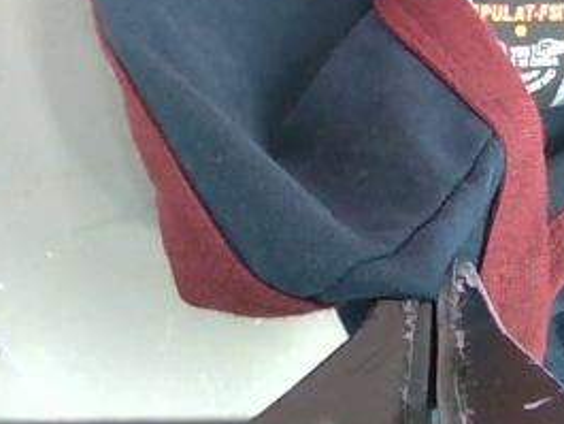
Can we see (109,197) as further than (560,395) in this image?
Yes

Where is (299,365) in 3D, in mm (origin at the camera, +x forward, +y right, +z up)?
(265, 6, -48)

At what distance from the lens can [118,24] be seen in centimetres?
17.3

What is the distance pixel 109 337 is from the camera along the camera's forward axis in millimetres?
246

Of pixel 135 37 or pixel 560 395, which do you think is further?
pixel 135 37

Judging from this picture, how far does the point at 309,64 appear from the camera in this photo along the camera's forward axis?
0.20 meters

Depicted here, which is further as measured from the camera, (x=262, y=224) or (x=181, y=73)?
(x=181, y=73)

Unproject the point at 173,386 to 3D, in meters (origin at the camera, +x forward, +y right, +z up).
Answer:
(0.252, -0.030, -0.050)

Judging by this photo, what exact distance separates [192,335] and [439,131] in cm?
11.5

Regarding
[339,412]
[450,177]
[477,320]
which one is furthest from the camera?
[450,177]

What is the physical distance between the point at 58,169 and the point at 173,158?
8.9cm

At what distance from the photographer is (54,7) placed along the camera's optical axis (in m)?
0.24

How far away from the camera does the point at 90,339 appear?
24.5 cm

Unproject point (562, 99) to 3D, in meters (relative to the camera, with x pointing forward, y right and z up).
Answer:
(0.231, 0.081, 0.033)

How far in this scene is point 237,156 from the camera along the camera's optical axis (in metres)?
0.16

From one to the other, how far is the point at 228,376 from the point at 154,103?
0.377 ft

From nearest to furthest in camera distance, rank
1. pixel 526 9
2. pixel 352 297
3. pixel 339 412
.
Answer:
pixel 339 412, pixel 352 297, pixel 526 9

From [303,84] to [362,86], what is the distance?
2.3 centimetres

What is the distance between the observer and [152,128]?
0.544 feet

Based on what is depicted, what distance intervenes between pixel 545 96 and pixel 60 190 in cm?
13.8

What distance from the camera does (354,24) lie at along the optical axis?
0.689 ft

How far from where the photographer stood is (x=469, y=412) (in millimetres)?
80

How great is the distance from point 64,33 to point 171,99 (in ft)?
0.30
